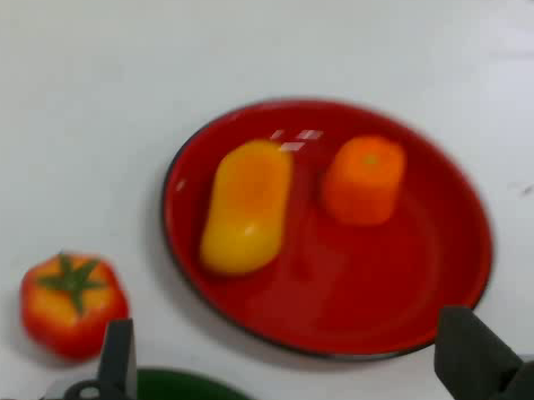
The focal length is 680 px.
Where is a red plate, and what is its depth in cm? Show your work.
Location: (347, 290)
Edges: (162, 214), (491, 242)
Size in pixels = √((491 − 162)² + (242 − 214)²) = 330 px
Actual size ≈ 24.4 cm
Distance from the camera = focal length × actual size / size in pixels = 680 × 24.4 / 330 = 50.3 cm
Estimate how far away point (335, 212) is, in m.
0.546
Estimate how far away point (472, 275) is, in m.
0.499
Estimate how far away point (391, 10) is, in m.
0.716
